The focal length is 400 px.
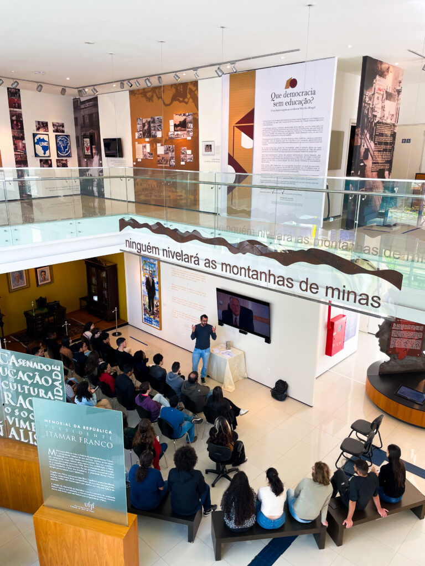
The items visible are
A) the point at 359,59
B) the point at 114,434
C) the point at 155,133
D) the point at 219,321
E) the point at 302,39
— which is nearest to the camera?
the point at 114,434

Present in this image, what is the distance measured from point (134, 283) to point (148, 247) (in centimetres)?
349

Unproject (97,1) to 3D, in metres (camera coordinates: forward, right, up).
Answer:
(4.50, -1.28, 3.13)

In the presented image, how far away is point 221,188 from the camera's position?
6.15 m

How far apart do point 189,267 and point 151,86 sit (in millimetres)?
5913

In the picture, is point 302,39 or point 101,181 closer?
point 302,39

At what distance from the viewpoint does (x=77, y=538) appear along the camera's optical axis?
3602 mm

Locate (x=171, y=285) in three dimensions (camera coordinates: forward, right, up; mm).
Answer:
(9516, -969, -59)

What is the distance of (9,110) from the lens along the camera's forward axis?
34.7ft

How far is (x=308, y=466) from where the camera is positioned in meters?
5.75

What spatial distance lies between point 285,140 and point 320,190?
332 cm

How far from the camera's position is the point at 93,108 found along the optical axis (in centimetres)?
1166

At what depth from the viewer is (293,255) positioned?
16.6ft

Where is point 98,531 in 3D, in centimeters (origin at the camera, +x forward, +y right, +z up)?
(350, -98, -215)

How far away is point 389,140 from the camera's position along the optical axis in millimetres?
8148

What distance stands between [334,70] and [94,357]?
246 inches

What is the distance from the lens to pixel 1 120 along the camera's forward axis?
10.5m

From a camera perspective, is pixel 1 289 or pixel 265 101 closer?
pixel 265 101

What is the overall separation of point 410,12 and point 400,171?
18.6ft

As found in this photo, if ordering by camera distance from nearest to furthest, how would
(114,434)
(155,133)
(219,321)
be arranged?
(114,434)
(219,321)
(155,133)

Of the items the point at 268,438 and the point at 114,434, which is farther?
the point at 268,438

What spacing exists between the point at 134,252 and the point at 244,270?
2874 millimetres

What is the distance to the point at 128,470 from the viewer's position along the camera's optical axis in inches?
205
